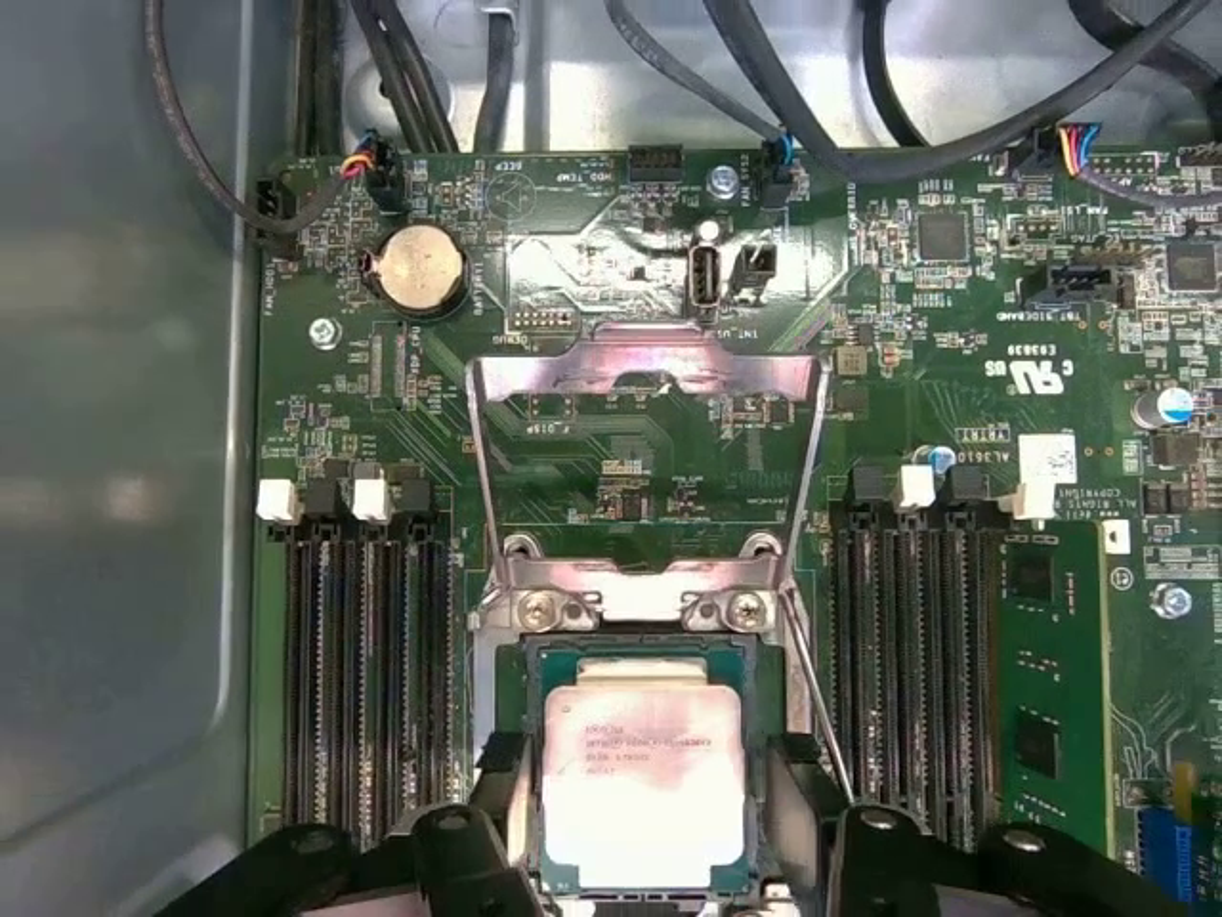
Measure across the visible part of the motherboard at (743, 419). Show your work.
Actual size ≈ 14.8 cm
Edge pixels: (735, 797), (750, 150)
Size in pixels = √((750 - 735)² + (797 - 150)²) = 647 px
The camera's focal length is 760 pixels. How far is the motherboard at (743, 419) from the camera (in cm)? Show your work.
Distance = focal length × actual size / size in pixels = 760 × 14.8 / 647 = 17.4 cm
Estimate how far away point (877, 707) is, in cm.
16.9
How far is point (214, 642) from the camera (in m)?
0.165
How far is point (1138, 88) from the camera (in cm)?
19.1
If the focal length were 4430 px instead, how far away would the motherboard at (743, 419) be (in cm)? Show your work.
Distance = focal length × actual size / size in pixels = 4430 × 14.8 / 647 = 101.3 cm
